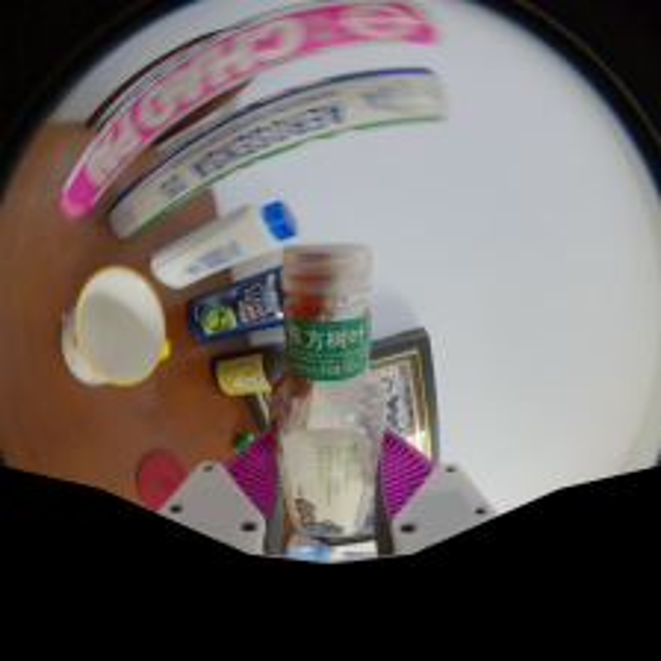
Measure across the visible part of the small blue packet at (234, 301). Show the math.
True span ≈ 6.4 cm
Edges: (231, 284), (241, 331)
Apparent span = √((241 - 231)² + (331 - 284)²) = 48 px
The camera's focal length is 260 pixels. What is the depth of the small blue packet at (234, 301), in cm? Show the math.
Depth = focal length · true span / apparent span = 260 · 6.4 / 48 = 34.7 cm
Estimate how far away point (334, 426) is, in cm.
9.2
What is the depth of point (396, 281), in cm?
45.4
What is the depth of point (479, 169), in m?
0.370
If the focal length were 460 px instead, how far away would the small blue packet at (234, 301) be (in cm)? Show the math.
Depth = focal length · true span / apparent span = 460 · 6.4 / 48 = 61.3 cm
